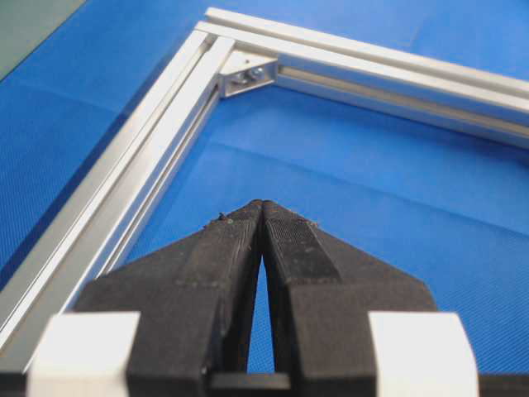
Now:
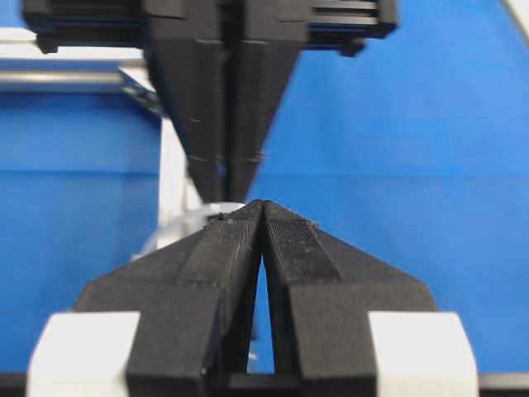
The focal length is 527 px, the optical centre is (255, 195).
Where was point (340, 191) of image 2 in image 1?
out of view
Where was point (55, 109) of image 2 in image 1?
[475, 154]
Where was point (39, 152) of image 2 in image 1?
[465, 197]
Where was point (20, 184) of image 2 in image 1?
[450, 227]
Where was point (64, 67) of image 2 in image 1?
[496, 113]
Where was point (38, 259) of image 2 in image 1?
[479, 317]
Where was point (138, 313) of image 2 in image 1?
on the gripper
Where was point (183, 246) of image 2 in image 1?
on the gripper
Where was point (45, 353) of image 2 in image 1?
on the gripper
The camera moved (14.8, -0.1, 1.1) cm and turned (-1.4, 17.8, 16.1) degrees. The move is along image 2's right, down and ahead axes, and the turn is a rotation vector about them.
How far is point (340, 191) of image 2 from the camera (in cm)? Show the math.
In image 1: out of view, so can't triangulate
Depth ≈ 31.9 cm
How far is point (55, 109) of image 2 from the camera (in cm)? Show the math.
In image 1: (475, 154)
Lens distortion: small
Without the rotation = (475, 154) rotated by (1.4, -17.8, -16.1) degrees = (282, 111)
Disparity in x = 282 − 55 = 227 px
Pixels from centre = 282 − 255 = 27 px
Depth = (focal length × move right − pixels from centre × move ahead) ÷ disparity = (527 × 14.8 − 27 × 1.1) ÷ 227 = (7799.6 − 29.7) ÷ 227 = 7769.9 ÷ 227 = 34.2 cm
